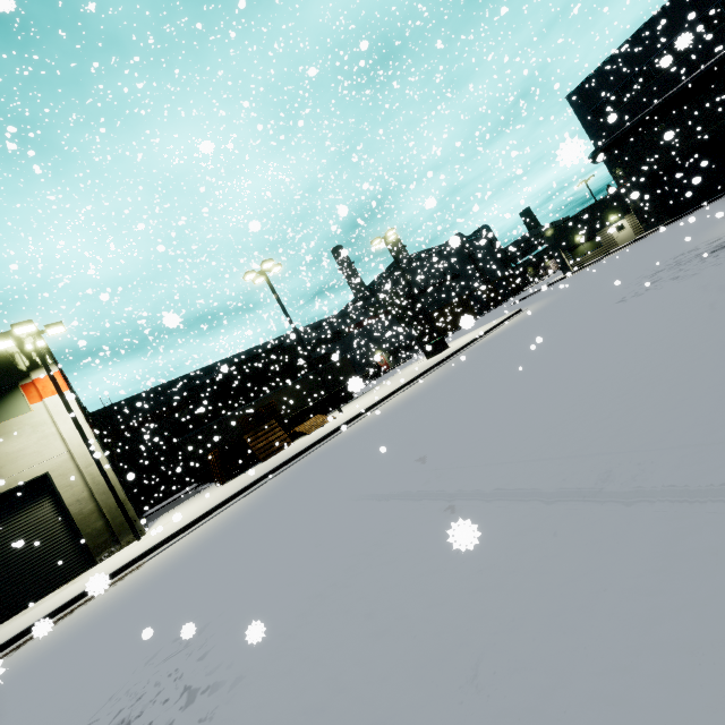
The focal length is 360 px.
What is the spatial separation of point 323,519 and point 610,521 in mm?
4457

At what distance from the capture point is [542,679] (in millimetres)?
1858

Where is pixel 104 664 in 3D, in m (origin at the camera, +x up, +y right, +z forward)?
(-4.27, -3.64, 5.12)

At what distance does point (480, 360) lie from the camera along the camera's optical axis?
45.6 ft

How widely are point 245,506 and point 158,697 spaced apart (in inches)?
302

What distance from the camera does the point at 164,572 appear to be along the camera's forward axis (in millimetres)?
8477

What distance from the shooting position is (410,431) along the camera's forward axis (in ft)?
29.1

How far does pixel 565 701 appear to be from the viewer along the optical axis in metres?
1.72

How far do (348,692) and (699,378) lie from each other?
14.7 feet

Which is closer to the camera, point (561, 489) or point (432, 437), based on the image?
point (561, 489)

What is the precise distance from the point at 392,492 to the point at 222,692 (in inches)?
120

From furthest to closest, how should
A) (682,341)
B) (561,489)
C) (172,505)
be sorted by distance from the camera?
(172,505)
(682,341)
(561,489)

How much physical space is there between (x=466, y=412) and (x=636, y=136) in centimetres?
3909

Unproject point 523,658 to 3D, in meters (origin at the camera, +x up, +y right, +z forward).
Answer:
(-1.64, 0.89, 2.00)

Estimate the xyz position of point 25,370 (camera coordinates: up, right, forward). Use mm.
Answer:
(-381, -15122, 16266)

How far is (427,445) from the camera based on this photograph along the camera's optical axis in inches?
272

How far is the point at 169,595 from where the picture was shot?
261 inches

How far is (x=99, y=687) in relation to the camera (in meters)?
4.54

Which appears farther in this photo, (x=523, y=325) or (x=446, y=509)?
(x=523, y=325)

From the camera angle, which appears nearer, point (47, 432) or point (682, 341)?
point (682, 341)

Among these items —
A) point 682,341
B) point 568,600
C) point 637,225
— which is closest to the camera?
point 568,600

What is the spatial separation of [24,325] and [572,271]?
44647 mm

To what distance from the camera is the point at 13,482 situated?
14992 mm
